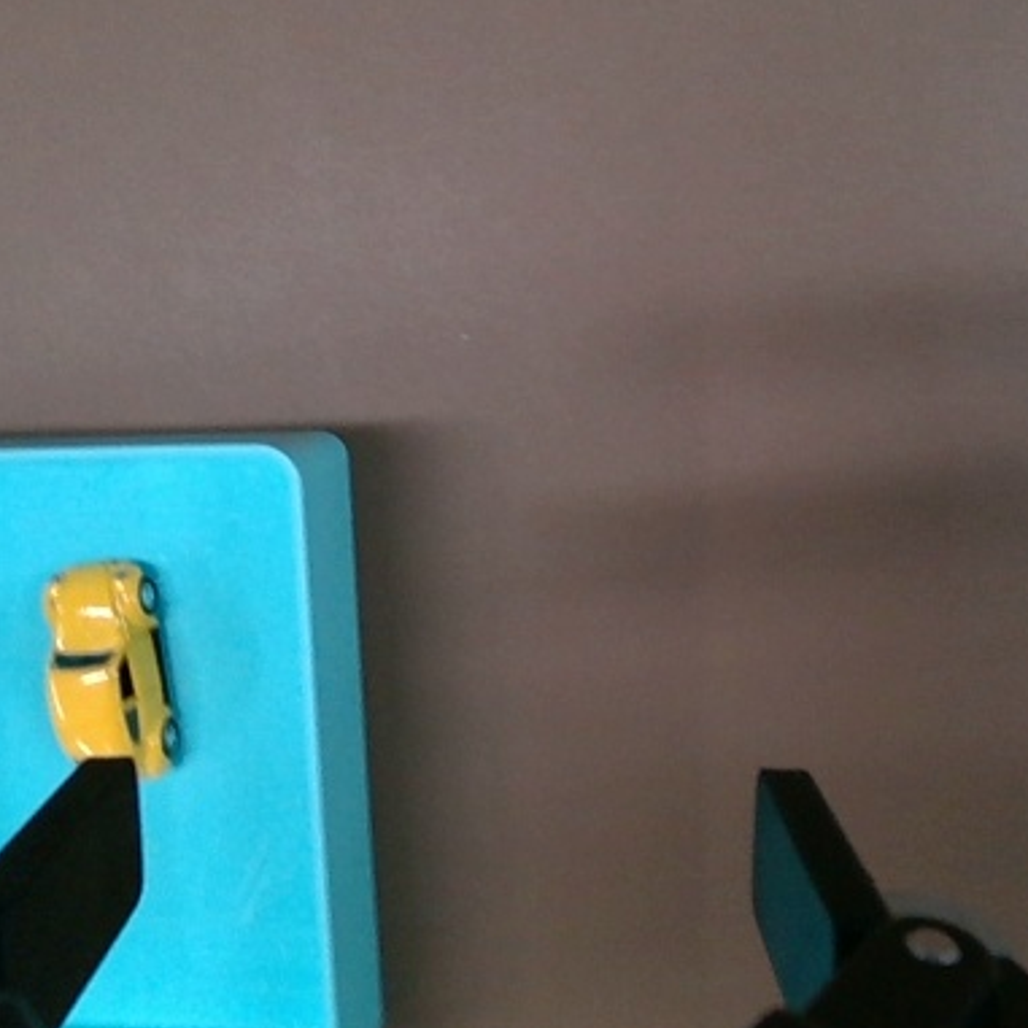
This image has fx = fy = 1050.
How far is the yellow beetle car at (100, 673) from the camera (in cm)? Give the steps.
Real size ≈ 4.8 cm
Opposite edges: (51, 682), (162, 663)
Apparent size = √((162 - 51)² + (682 - 663)²) = 113 px
Depth = focal length × real size / apparent size = 1050 × 4.8 / 113 = 44.6 cm
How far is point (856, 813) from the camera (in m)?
0.474
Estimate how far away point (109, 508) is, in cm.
48.9
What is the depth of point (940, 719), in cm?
46.4
